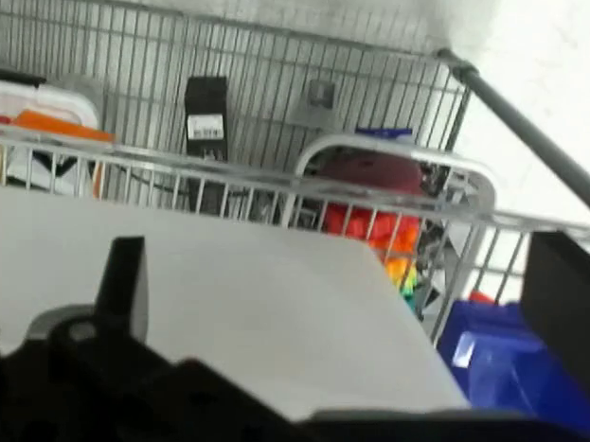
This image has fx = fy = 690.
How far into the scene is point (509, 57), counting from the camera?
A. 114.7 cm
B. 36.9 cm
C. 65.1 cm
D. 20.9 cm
A
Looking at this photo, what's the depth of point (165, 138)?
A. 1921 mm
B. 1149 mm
B
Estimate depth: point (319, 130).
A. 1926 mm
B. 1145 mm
B
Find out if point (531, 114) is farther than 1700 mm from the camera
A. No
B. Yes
A
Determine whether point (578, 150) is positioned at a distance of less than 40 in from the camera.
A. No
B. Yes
A
